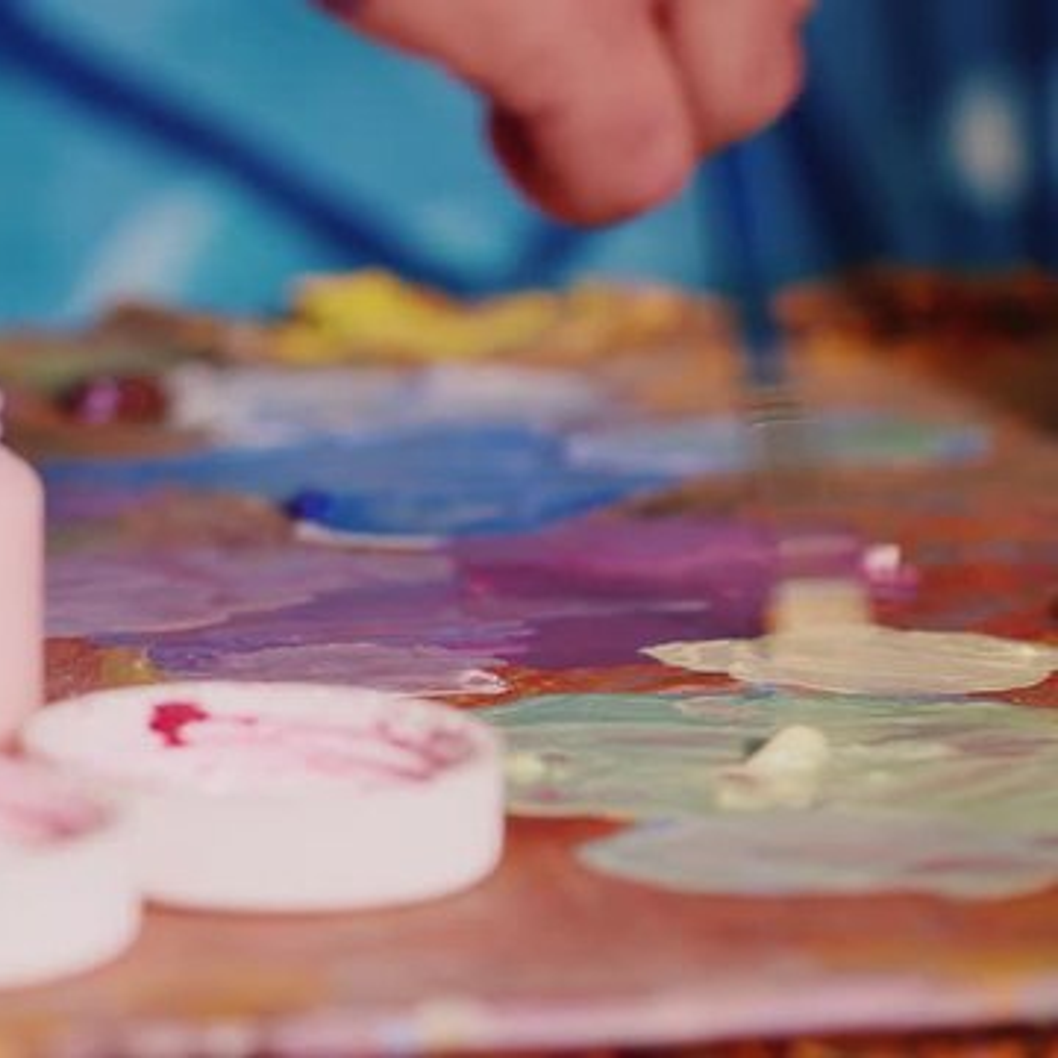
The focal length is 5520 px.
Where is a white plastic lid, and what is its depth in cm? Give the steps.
Location: (286, 789)
Edges: (27, 753), (498, 818)
Size in the image = sqrt((498 - 27)^2 + (818 - 753)^2) = 475 px
Physical size: about 3.8 cm
Distance from the camera = focal length * physical size / size in the image = 5520 * 3.8 / 475 = 44.2 cm
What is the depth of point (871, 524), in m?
0.58
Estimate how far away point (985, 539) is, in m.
0.57
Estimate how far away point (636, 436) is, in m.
0.64
